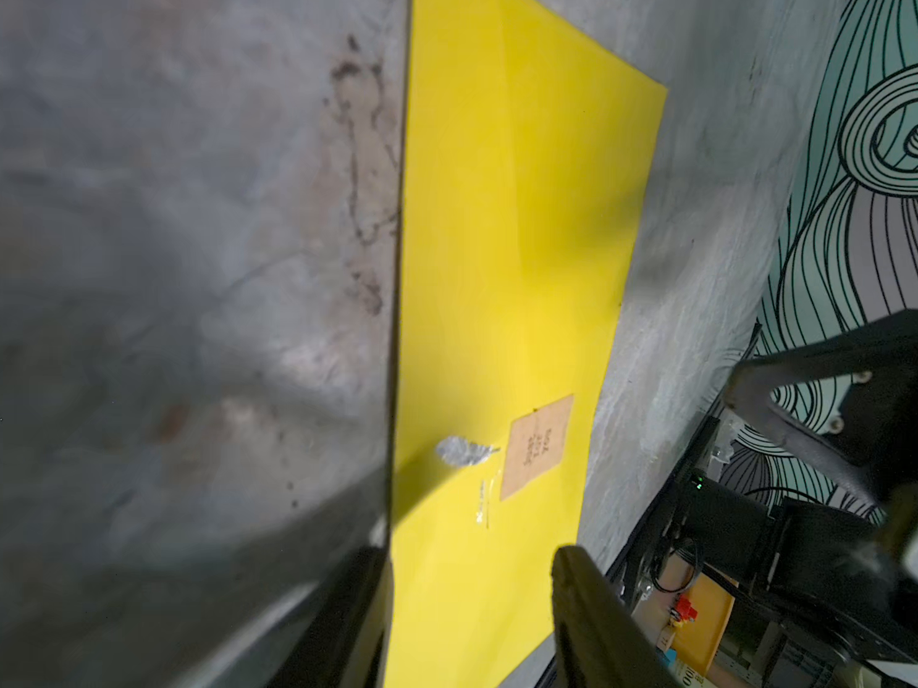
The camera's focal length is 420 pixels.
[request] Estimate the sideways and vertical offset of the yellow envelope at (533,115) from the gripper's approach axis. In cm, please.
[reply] 1.5 centimetres to the right, then 8.6 centimetres up
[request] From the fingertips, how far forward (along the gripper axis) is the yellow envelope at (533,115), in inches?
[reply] 1.7 inches
